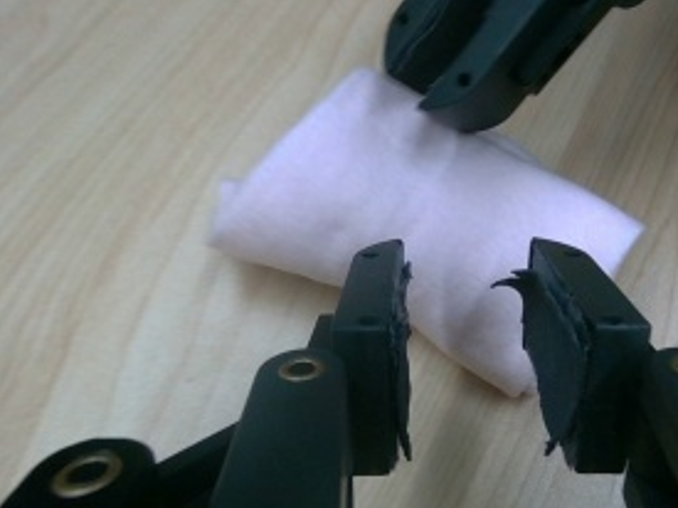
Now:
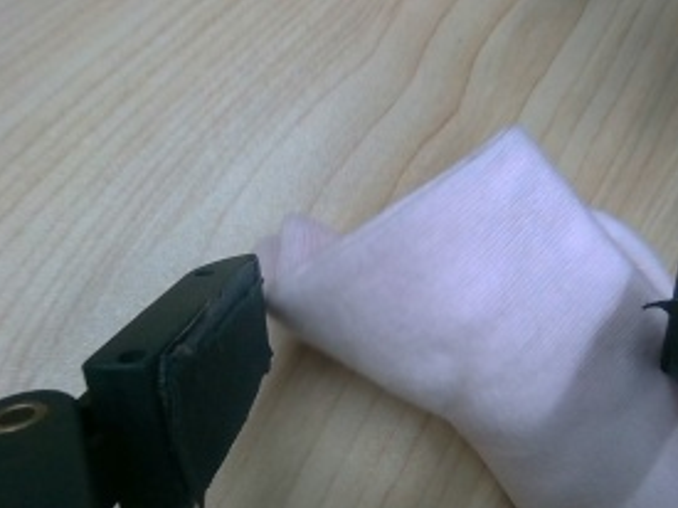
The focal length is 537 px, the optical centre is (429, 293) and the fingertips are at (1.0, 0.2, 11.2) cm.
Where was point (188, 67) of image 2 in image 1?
[164, 103]
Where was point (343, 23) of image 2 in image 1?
[273, 48]
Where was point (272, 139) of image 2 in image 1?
[229, 136]
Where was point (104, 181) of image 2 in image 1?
[114, 188]
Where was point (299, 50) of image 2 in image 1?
[243, 74]
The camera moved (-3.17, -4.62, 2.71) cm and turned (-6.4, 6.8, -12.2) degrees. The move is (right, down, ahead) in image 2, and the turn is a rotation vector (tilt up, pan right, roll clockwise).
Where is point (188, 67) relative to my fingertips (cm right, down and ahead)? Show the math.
Same point in image 1: (164, 103)
Lens distortion: small
With the camera's turn undone = (164, 103) rotated by (6.4, -6.8, 12.2) degrees = (122, -50)
Shift in y = -50 − 67 = -117 px
Pixels from centre = -50 − 293 = -343 px
Depth = (focal length × move down − pixels from centre × move ahead) ÷ shift = (537 × (-4.62) − (-343) × 2.71) ÷ (-117) = (-2480.94 − (-929.53)) ÷ (-117) = -1551.41 ÷ (-117) = 13.3 cm
Right of the camera = (x − centre x) × depth ÷ focal length = (188 − 429) × 13.3 ÷ 537 = -6.0 cm
Down from the camera = (y − centre y) × depth ÷ focal length = (67 − 293) × 13.3 ÷ 537 = -5.6 cm
Offset = (right, down, depth) − fingertips = (-6.0, -5.6, 13.3) − (1.0, 0.2, 11.2) = (-7.0, -5.8, 2.1) cm
Between the fingers? no
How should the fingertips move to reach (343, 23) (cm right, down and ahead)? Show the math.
Same point in image 1: (273, 48)
Lens distortion: small
With the camera's turn undone = (273, 48) rotated by (6.4, -6.8, 12.2) degrees = (258, -78)
Shift in y = -78 − 23 = -101 px
Pixels from centre = -78 − 293 = -371 px
Depth = (focal length × move down − pixels from centre × move ahead) ÷ shift = (537 × (-4.62) − (-371) × 2.71) ÷ (-101) = (-2480.94 − (-1005.41)) ÷ (-101) = -1475.53 ÷ (-101) = 14.6 cm
Right of the camera = (x − centre x) × depth ÷ focal length = (343 − 429) × 14.6 ÷ 537 = -2.3 cm
Down from the camera = (y − centre y) × depth ÷ focal length = (23 − 293) × 14.6 ÷ 537 = -7.3 cm
Offset = (right, down, depth) − fingertips = (-2.3, -7.3, 14.6) − (1.0, 0.2, 11.2) = (-3.3, -7.5, 3.4) cm
Between the fingers? no
